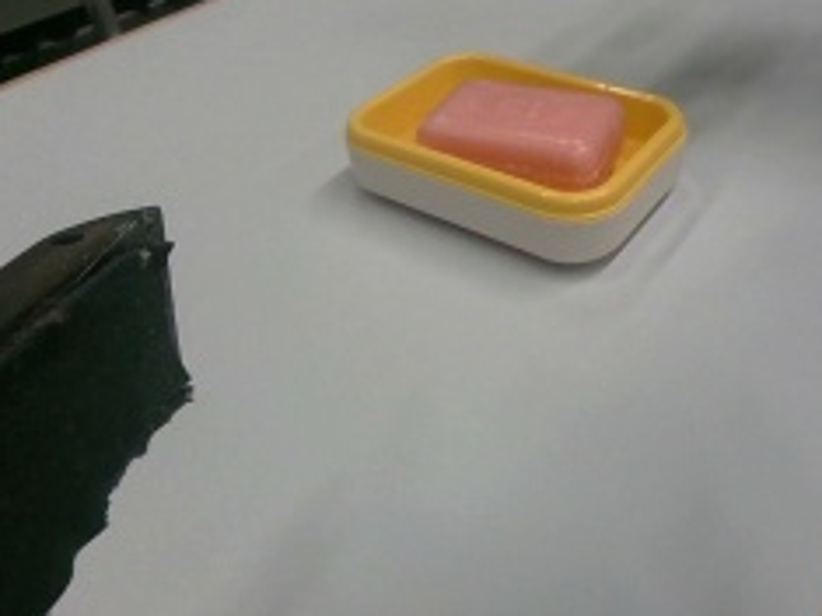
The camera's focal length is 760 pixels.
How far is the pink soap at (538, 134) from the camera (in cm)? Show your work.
Physical span ≈ 7.8 cm
Edges: (426, 119), (617, 146)
Apparent span = √((617 − 426)² + (146 − 119)²) = 193 px
Distance from the camera = focal length × physical span / apparent span = 760 × 7.8 / 193 = 30.7 cm
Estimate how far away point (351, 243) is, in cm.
31.3
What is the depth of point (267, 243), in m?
0.317
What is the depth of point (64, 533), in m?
0.068
